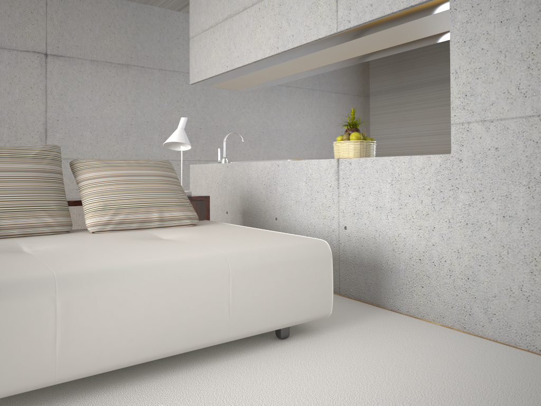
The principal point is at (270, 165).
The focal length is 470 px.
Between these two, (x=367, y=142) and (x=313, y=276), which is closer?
(x=313, y=276)

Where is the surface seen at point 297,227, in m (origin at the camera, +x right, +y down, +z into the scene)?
(0.23, 0.51, 3.88)

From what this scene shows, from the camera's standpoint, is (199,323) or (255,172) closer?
(199,323)

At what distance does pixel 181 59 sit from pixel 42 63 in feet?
5.83

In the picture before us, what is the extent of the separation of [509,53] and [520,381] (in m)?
1.60

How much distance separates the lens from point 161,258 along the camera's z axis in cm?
214

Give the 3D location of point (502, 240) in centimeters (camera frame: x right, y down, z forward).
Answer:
(123, 40, 248)

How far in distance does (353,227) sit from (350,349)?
1111 millimetres

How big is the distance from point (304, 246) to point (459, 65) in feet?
4.50

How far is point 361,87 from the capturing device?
854 cm

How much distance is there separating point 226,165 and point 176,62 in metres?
2.29

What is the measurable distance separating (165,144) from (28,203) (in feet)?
4.49

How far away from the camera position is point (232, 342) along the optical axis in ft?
8.21

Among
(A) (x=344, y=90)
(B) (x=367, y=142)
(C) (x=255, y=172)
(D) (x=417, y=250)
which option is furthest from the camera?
(A) (x=344, y=90)

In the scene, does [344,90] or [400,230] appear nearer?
[400,230]

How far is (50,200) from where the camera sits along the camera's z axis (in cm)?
302

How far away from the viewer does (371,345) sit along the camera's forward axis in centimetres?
245

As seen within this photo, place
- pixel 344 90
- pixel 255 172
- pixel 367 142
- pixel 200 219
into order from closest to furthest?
1. pixel 367 142
2. pixel 200 219
3. pixel 255 172
4. pixel 344 90

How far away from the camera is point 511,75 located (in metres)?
2.45

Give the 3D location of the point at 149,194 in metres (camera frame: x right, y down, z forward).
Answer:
(-0.86, 0.20, 3.32)

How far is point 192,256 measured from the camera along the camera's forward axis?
7.24 ft

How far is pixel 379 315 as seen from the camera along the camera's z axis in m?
2.97

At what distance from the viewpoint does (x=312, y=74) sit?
196 inches
